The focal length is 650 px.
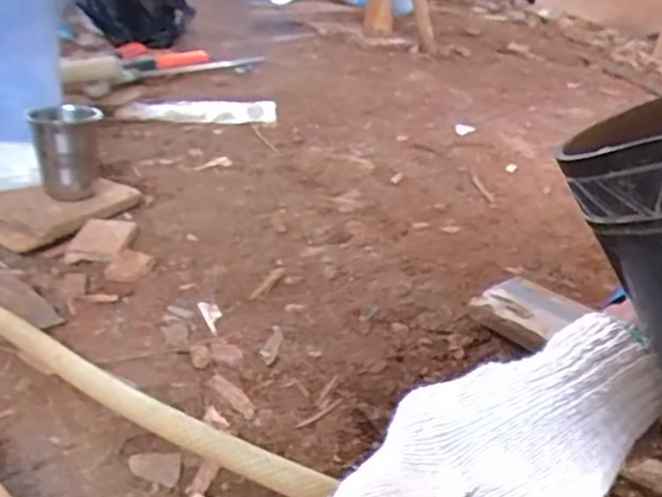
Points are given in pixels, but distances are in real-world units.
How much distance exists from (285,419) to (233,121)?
65.1cm

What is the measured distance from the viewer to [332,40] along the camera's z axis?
1450mm

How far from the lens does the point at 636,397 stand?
27.7cm

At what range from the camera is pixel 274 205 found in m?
0.759

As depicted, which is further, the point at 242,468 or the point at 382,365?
the point at 382,365

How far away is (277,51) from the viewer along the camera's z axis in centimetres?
141.0

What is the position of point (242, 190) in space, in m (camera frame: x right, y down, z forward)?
(-0.108, -0.071, 0.791)

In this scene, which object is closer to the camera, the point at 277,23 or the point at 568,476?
the point at 568,476

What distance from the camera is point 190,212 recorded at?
0.737 m

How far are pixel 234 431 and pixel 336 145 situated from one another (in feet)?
1.757

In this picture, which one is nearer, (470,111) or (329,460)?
(329,460)

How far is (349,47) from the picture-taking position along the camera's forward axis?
1.386m

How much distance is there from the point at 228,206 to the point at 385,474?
0.513 metres

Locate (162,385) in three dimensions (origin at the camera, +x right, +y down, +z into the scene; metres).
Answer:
(-0.125, 0.103, 0.484)

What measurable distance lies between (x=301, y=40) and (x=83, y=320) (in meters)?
1.037

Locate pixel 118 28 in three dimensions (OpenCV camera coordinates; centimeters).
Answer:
(-49.6, -51.3, 151.7)

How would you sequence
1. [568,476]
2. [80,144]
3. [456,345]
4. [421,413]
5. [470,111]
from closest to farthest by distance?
1. [568,476]
2. [421,413]
3. [456,345]
4. [80,144]
5. [470,111]

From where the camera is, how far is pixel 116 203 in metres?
0.741

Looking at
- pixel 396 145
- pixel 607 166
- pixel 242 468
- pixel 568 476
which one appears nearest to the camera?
pixel 607 166

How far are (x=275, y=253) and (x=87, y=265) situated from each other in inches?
7.29

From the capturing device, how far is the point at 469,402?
0.288 metres

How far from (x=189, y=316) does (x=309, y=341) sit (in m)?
0.111

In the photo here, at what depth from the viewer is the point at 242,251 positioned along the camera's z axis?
671 mm
